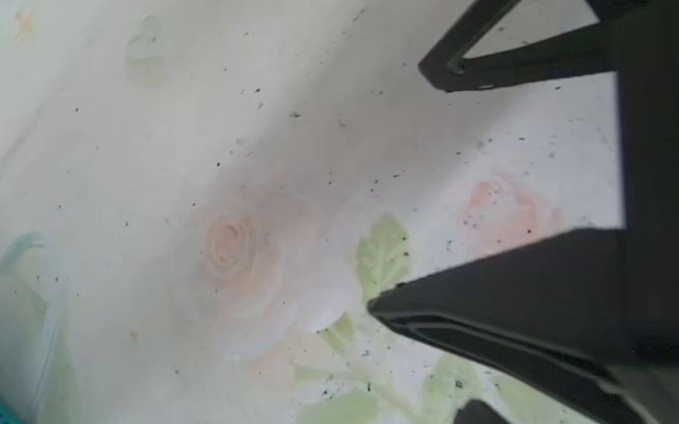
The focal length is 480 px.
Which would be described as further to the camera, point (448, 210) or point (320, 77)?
point (320, 77)

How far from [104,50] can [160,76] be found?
0.060m

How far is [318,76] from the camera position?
0.955ft

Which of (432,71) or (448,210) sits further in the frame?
(448,210)

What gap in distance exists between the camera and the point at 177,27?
1.040 feet

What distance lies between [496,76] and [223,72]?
0.583ft

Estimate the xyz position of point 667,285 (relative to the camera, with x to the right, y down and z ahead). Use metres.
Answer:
(0.046, 0.009, 0.086)

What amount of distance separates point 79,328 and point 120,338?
3.6cm

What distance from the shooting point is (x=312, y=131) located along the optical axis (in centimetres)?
28.9

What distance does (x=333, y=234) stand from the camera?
0.925ft

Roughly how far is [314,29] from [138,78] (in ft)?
0.437

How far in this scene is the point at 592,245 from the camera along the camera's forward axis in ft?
0.318

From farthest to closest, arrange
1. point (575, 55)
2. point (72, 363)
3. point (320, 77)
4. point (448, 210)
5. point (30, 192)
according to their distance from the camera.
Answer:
point (30, 192)
point (72, 363)
point (320, 77)
point (448, 210)
point (575, 55)

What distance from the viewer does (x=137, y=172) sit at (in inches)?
12.38

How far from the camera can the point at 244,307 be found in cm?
29.0

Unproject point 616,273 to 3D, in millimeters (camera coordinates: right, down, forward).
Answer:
(43, 8, 92)

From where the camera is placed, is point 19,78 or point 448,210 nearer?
point 448,210

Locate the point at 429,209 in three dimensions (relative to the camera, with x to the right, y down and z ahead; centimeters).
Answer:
(4.3, -0.3, 27.2)

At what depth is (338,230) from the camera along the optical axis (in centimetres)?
28.1

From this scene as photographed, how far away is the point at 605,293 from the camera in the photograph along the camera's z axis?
92 millimetres

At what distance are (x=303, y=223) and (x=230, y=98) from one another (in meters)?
0.092

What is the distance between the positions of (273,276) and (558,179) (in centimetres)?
15.3

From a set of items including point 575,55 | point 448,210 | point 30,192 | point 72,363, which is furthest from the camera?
point 30,192
